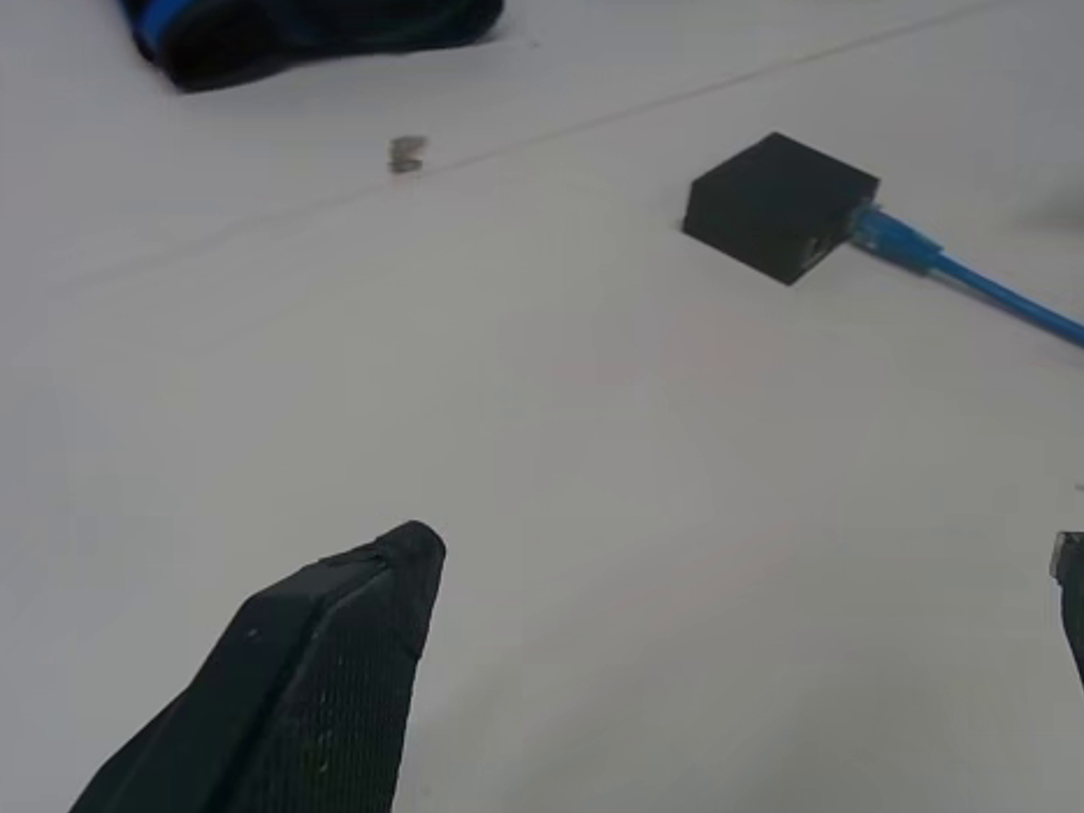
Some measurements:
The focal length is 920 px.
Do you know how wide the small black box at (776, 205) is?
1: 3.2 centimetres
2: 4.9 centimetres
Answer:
2
